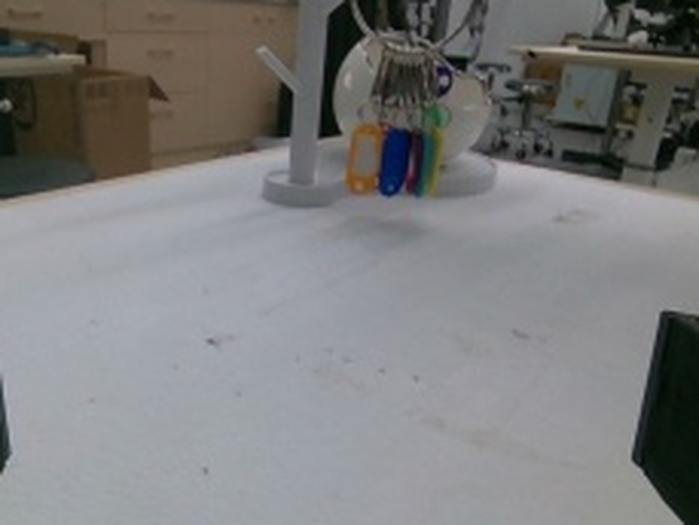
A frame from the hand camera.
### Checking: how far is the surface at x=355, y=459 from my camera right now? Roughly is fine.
It's roughly 223 mm from the lens.

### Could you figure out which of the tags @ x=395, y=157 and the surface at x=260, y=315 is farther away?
The tags @ x=395, y=157, it's more distant.

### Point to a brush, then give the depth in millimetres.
There isn't a brush in this view.

